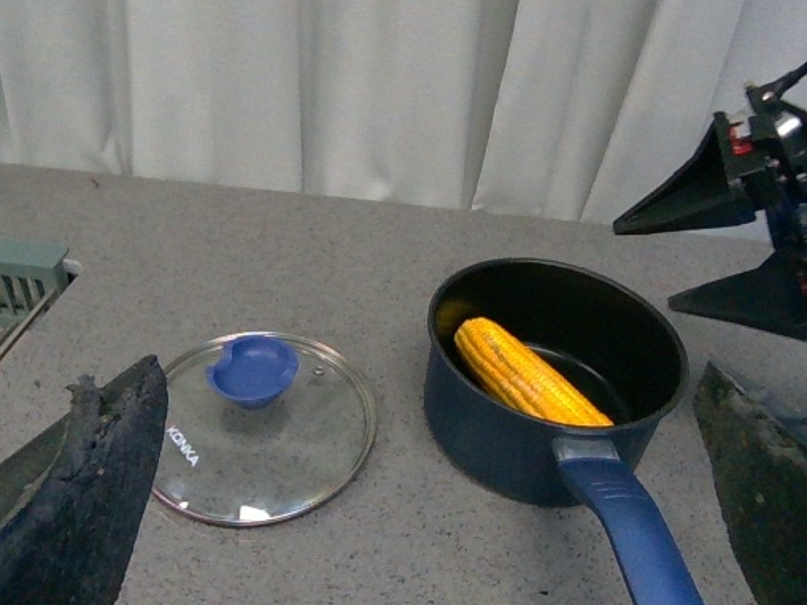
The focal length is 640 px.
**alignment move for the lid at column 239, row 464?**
left by 9.4 cm, then down by 25.4 cm

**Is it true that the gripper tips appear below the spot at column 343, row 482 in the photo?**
no

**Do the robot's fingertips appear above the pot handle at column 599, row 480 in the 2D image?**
yes

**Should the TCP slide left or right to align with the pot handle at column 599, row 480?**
right

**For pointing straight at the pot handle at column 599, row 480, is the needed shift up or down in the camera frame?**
down

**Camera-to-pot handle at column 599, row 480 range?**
approx. 31.8 cm

